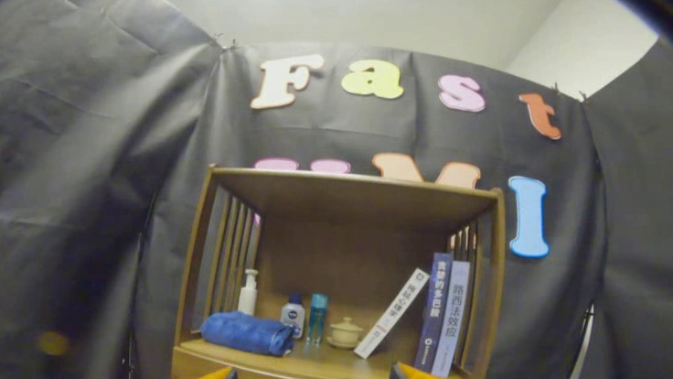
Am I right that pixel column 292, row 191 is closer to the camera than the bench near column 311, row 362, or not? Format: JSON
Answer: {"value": false}
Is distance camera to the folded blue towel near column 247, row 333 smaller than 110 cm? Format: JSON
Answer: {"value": true}
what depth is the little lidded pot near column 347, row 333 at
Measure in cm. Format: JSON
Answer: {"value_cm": 59.2}
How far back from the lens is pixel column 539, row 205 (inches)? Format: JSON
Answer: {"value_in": 32.9}
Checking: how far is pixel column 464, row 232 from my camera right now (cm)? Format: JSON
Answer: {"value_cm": 63.9}
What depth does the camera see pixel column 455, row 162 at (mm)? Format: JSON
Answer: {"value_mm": 928}
